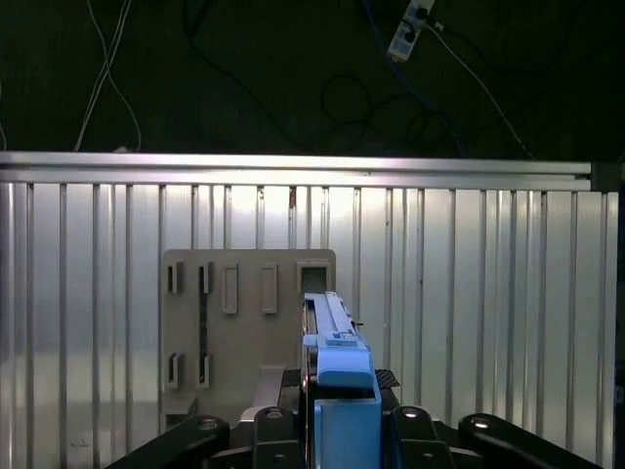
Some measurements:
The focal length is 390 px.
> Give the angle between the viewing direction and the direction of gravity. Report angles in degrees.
approximately 2°
